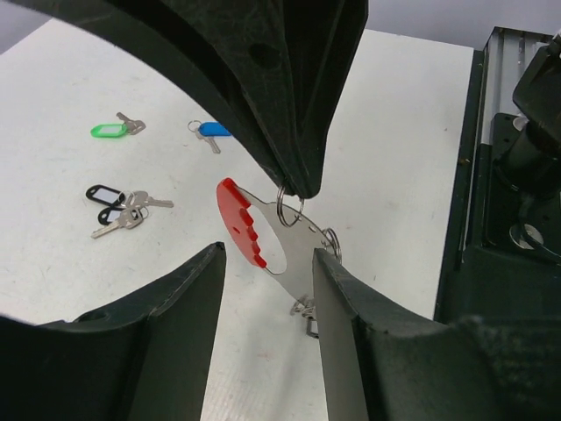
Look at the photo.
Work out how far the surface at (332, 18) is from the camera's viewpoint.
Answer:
10.9 cm
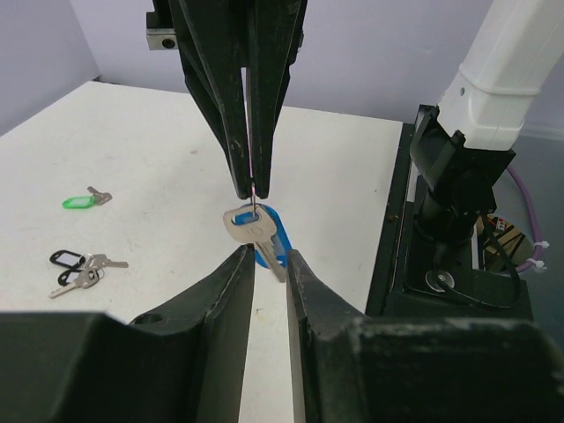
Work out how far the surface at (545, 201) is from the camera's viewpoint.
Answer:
45.8 cm
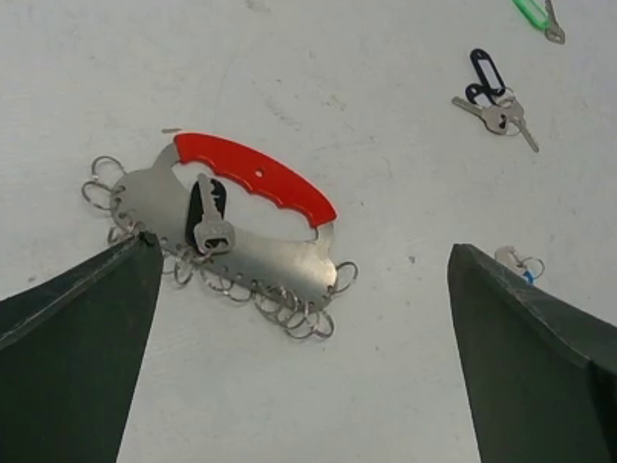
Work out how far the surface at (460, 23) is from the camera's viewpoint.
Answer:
51.9 cm
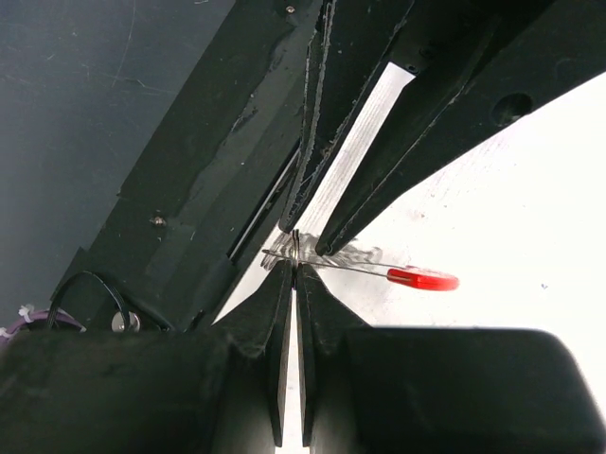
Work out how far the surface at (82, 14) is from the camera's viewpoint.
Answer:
40.2 cm
